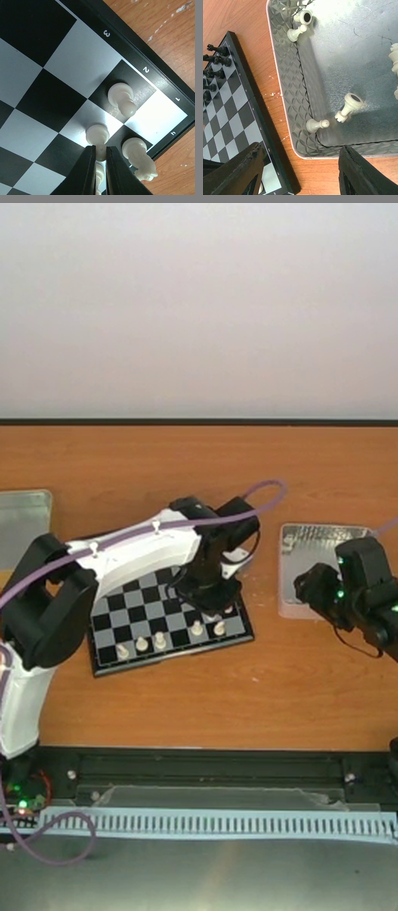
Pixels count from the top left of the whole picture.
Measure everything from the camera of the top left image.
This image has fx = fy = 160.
[request] How far away along the pointing direction is the cream pawn at 97,134 from the gripper fingertips? Round it.
[reply] 1 centimeter
